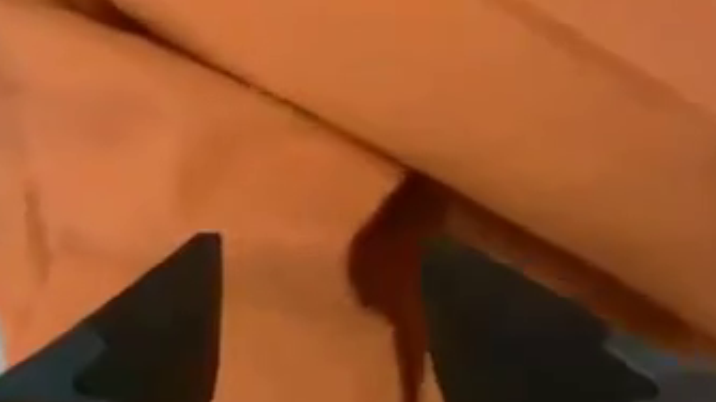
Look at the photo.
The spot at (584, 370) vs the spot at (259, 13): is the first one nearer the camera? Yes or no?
Yes
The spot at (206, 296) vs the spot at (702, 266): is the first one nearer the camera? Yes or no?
Yes
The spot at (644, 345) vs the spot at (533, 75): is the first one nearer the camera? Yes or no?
Yes
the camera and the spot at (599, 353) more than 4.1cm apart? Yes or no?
Yes
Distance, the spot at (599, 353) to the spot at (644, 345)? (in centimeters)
0.6cm
